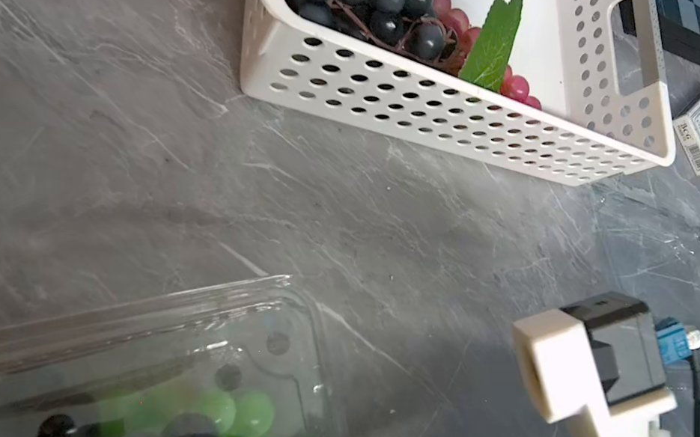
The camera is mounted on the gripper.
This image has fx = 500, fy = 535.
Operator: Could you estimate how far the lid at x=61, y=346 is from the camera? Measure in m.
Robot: roughly 0.226 m
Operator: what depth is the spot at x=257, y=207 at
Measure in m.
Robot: roughly 0.273 m
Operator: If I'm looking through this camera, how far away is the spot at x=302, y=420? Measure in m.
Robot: roughly 0.257 m
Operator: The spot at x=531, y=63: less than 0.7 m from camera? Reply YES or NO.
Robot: YES
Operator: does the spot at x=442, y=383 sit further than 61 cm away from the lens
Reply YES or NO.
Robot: NO
